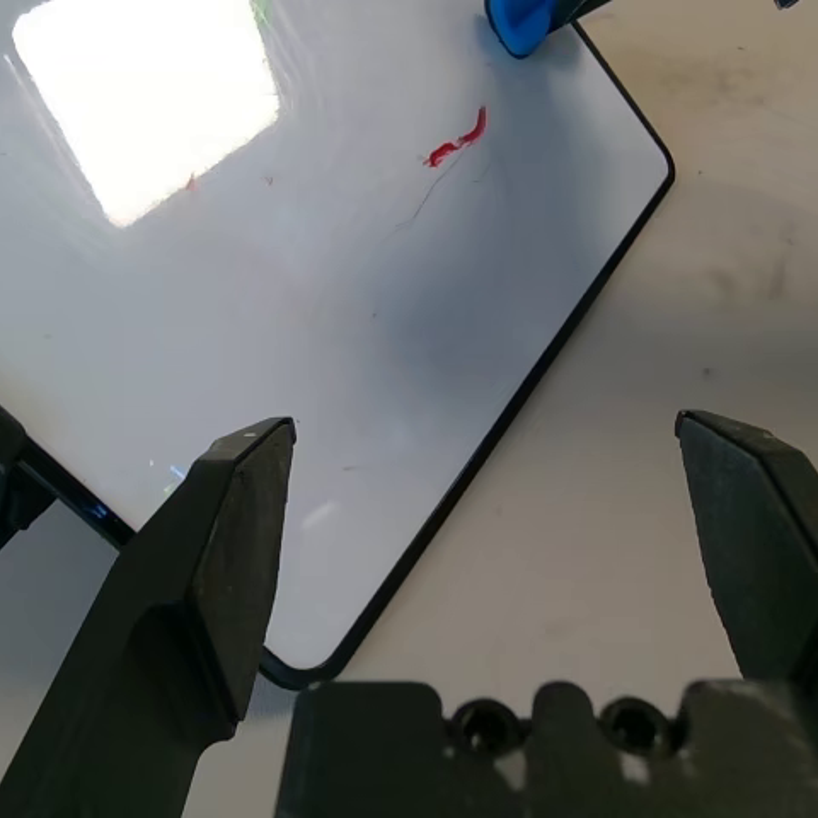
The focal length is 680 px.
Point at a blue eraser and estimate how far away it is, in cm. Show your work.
Position in the image: (513, 33)
Edge pixels: (493, 28), (549, 28)
Apparent size = 549 - 493 = 56 px
Physical size: about 2.4 cm
Depth = focal length * physical size / apparent size = 680 * 2.4 / 56 = 29.1 cm
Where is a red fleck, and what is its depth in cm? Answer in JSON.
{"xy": [476, 132], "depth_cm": 26.5}
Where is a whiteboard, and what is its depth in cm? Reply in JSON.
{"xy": [181, 220], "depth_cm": 19.3}
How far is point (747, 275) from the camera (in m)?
0.298
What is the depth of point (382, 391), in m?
0.214
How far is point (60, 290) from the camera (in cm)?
17.1
